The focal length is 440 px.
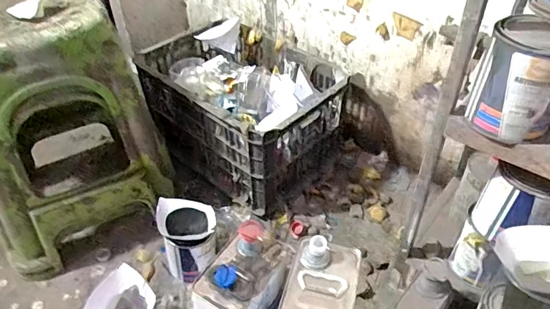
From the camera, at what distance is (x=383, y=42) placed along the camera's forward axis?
3.527 ft

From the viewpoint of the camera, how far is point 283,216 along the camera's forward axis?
3.659ft

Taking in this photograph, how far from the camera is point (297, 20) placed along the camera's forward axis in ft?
4.11

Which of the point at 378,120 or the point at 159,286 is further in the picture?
the point at 378,120

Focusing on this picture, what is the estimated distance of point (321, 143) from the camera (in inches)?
45.57

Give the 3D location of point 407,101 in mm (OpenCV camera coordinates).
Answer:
(337, -136, 1117)

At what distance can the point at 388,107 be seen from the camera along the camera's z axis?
1.17 metres

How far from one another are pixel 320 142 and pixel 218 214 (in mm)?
321

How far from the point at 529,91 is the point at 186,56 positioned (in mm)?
1004

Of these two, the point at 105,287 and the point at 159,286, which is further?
the point at 159,286

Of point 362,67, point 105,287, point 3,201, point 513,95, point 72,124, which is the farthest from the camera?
point 72,124

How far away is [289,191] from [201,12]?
0.79 m

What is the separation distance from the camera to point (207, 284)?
31.59 inches

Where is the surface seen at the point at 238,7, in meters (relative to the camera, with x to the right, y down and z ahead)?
(-0.116, -0.470, 1.405)

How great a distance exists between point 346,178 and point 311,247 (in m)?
0.58

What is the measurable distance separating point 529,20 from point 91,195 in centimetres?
86.4

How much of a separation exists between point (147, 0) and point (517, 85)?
127.0 cm

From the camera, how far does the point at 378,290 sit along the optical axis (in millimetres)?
967

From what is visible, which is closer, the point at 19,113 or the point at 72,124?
the point at 19,113

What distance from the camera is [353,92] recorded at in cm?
126.3

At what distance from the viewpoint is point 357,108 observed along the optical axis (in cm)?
126.8

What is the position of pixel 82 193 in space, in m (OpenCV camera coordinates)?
(-0.414, 0.084, 0.948)

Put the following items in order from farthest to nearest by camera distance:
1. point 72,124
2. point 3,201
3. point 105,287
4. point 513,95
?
1. point 72,124
2. point 3,201
3. point 105,287
4. point 513,95
